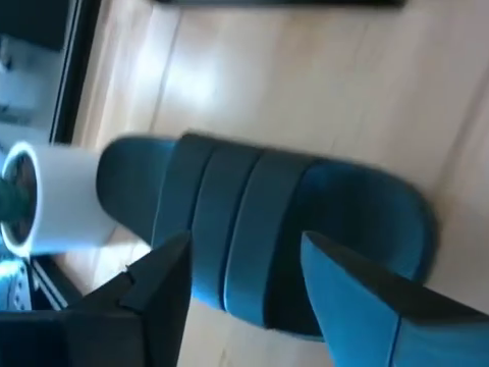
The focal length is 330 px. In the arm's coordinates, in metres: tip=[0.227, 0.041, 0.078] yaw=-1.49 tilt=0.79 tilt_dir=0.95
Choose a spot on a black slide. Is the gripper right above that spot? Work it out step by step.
Black slide: at (246, 194)
Where the gripper would land: (331, 238)
Error right in the picture ≈ -0.021 m
Error up in the picture ≈ 0.021 m
Picture right, in the arm's axes = (cos(yaw), sin(yaw)) = (cos(-1.49), sin(-1.49)) = (0.081, -0.997)
Picture up, in the arm's axes = (-sin(yaw), cos(yaw)) = (0.997, 0.081)
Move = error right · picture right + error up · picture up = -0.021 · (0.081, -0.997) + 0.021 · (0.997, 0.081) = (0.019, 0.023) m
New position = tip + move = (0.227, 0.041) + (0.019, 0.023) = (0.246, 0.064) m
Distance to move = √(0.019² + 0.023²) = 0.030 m
Lined up (within 0.02 m)? 0.030 ≥ 0.02, so no
